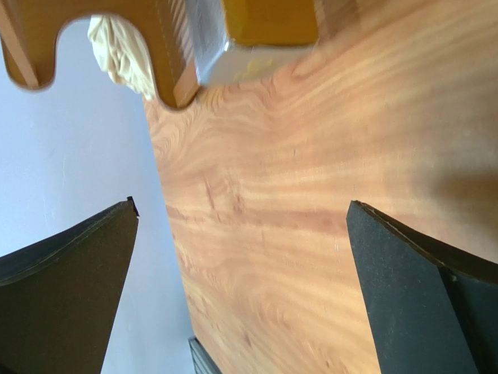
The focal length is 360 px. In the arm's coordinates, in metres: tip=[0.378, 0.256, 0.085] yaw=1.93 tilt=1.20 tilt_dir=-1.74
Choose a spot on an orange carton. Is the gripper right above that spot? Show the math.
Orange carton: at (266, 1)
Spot straight below the gripper: (373, 181)
Error right in the image ≈ -0.011 m
Error up in the image ≈ 0.079 m
Image right, in the arm's axes = (cos(yaw), sin(yaw)) = (cos(1.93), sin(1.93)) = (-0.352, 0.936)
Image up, in the arm's axes = (-sin(yaw), cos(yaw)) = (-0.936, -0.352)
Move = error right × image right + error up × image up = -0.011 × (-0.352, 0.936) + 0.079 × (-0.936, -0.352) = (-0.070, -0.038) m
Goal = tip + move = (0.378, 0.256) + (-0.070, -0.038) = (0.308, 0.218) m
Length of the move = √((-0.070)² + (-0.038)²) = 0.080 m
Lined up (within 0.02 m)? 0.080 ≥ 0.02, so no
